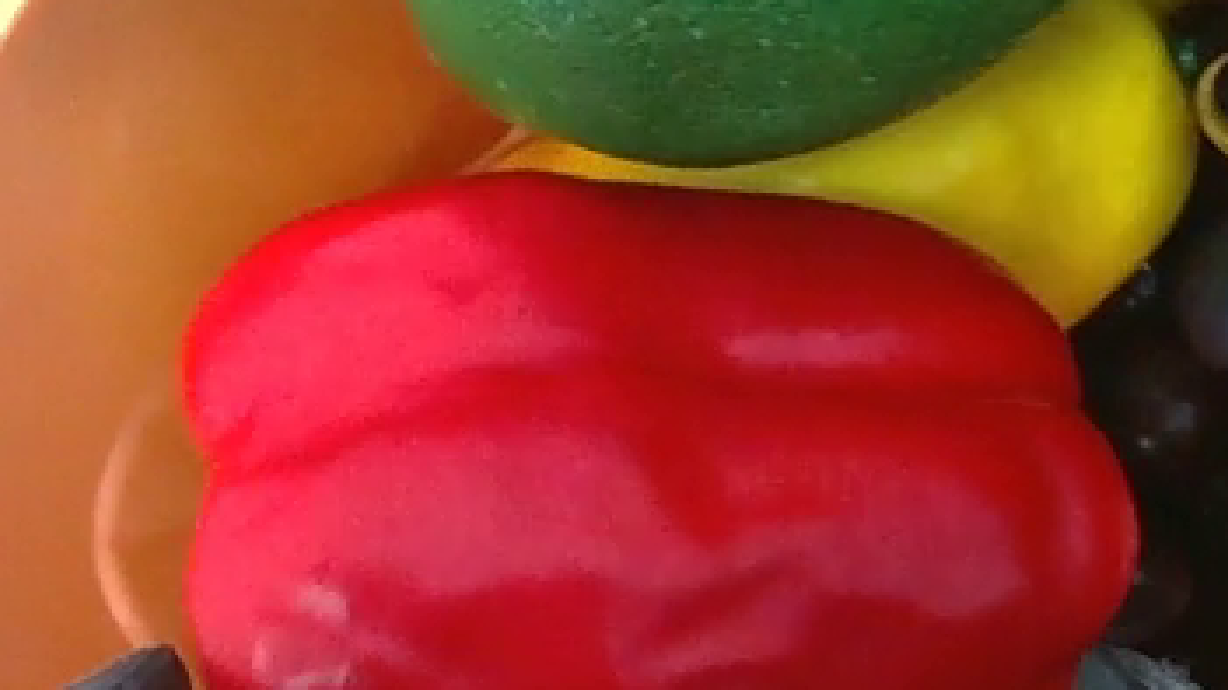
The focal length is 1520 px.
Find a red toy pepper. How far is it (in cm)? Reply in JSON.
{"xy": [666, 555], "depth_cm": 12.6}
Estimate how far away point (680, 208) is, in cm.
14.5
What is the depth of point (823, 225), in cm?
14.8
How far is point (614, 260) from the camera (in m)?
0.139
